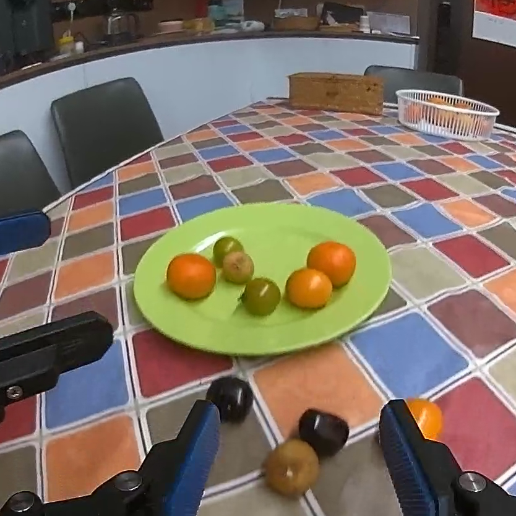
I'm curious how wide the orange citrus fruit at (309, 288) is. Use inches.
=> Close to 1.3 in.
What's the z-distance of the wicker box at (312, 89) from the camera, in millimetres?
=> Maybe 901 mm.
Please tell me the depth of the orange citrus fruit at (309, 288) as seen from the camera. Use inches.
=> Looks like 11.0 in.
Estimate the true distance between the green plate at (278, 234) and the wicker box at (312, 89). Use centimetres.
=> approx 72.7 cm
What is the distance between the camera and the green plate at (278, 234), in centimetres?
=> Estimated at 37.9 cm.
